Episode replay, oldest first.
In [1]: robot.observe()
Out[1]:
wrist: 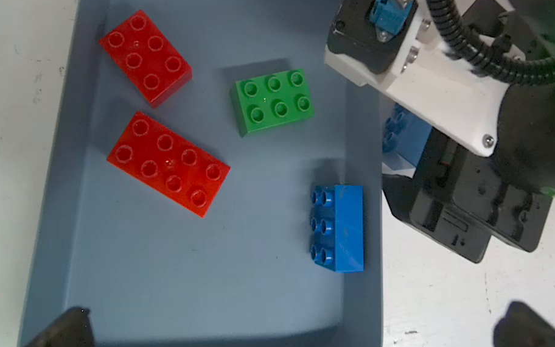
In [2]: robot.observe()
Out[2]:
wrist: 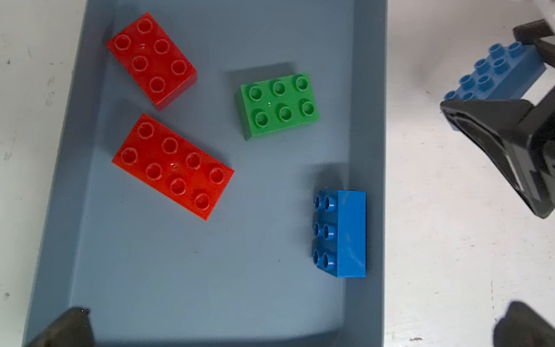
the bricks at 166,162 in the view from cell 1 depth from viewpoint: 0.246 metres
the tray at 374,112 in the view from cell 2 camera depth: 0.277 metres
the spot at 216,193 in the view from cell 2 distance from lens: 0.253 metres
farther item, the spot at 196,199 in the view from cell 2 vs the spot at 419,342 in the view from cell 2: The spot at 419,342 in the view from cell 2
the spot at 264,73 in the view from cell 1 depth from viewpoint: 0.285 metres
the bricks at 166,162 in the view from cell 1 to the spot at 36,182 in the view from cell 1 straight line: 0.075 metres
